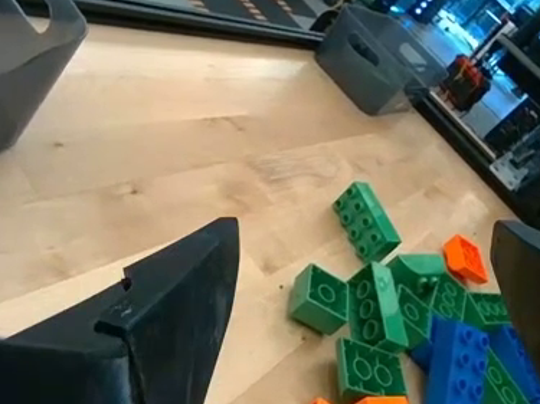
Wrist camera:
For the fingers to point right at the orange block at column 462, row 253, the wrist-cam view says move down.
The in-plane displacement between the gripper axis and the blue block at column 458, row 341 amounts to 3.3 inches to the right and 6.7 inches down.
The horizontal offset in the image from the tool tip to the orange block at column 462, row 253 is 5.1 inches to the right.
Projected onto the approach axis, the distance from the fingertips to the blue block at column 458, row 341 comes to 6.5 inches.
